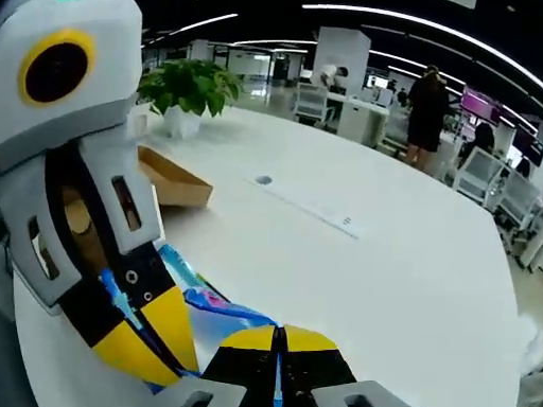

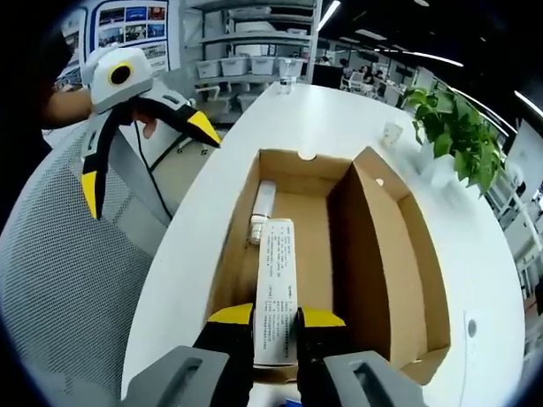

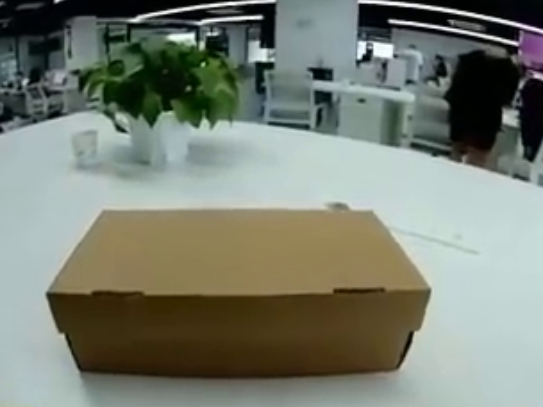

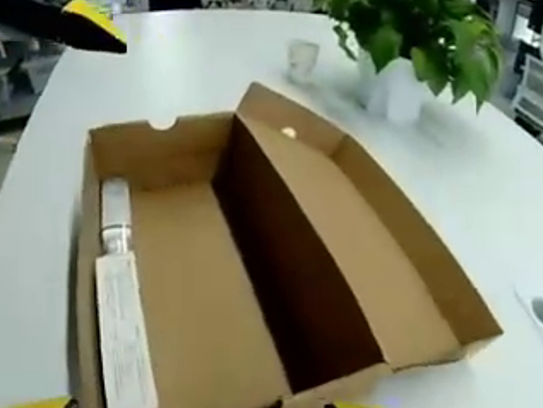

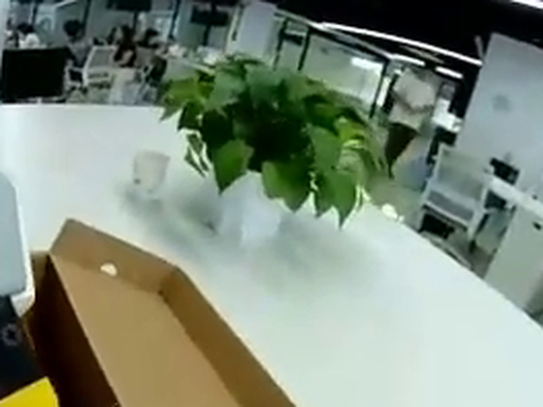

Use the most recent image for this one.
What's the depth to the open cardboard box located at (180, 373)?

As far as I can tell, the open cardboard box located at (180, 373) is 1.1 feet from the camera.

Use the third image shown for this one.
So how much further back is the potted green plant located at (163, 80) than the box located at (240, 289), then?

The potted green plant located at (163, 80) sits deeper in the scene than the box located at (240, 289), by 1.6 feet.

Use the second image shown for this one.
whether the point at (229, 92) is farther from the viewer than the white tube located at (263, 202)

yes

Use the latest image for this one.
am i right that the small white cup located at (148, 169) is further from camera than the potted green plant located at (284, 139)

yes

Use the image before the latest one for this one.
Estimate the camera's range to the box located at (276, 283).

The box located at (276, 283) appears at a camera distance of 1.0 feet.

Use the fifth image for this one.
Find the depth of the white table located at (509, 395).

In camera coordinates, the white table located at (509, 395) has a depth of 1.7 feet.

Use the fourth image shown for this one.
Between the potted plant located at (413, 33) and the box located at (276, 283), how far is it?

The direct distance between the box located at (276, 283) and the potted plant located at (413, 33) works out to 1.5 feet.

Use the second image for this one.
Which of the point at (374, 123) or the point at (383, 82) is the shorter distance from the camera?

Looking at the point at (374, 123) and the point at (383, 82), what sits nearer the lens is the point at (374, 123).

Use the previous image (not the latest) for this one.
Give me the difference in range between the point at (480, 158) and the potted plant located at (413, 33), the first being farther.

The additional distance from the camera to the point at (480, 158), beyond the potted plant located at (413, 33), is 0.4 feet.

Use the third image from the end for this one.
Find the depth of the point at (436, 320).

The point at (436, 320) lies at roughly 1.2 feet from the camera.

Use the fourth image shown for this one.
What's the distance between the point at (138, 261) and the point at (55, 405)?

The point at (138, 261) and the point at (55, 405) sit about 0.8 feet from each other.

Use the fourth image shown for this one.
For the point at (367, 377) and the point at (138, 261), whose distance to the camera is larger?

When the point at (367, 377) and the point at (138, 261) are compared by camera distance, the farther is the point at (138, 261).

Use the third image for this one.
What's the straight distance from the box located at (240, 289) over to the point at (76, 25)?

Straight-line distance, the box located at (240, 289) to the point at (76, 25): 22.0 feet.

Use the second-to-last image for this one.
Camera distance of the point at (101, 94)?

The camera sees the point at (101, 94) at a depth of 2.0 feet.

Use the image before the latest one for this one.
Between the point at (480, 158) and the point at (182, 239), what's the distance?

Going straight from the point at (480, 158) to the point at (182, 239) covers 1.9 feet.

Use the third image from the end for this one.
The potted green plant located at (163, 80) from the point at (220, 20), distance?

The Euclidean distance from the potted green plant located at (163, 80) to the point at (220, 20) measures 18.5 feet.

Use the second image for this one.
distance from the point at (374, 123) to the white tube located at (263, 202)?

The vector from the point at (374, 123) to the white tube located at (263, 202) has a length of 2.5 feet.

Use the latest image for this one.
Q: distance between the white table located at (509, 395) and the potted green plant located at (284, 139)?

The straight-line distance between the white table located at (509, 395) and the potted green plant located at (284, 139) is 1.6 feet.

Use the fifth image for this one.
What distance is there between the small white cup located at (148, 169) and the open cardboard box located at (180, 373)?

As the crow flies, the small white cup located at (148, 169) to the open cardboard box located at (180, 373) is 1.7 feet.

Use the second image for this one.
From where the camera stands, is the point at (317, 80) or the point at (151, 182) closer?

In the depth comparison of the point at (317, 80) and the point at (151, 182), the closer one is the point at (151, 182).

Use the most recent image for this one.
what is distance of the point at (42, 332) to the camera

The estimated depth of the point at (42, 332) from the camera is 1.3 feet.

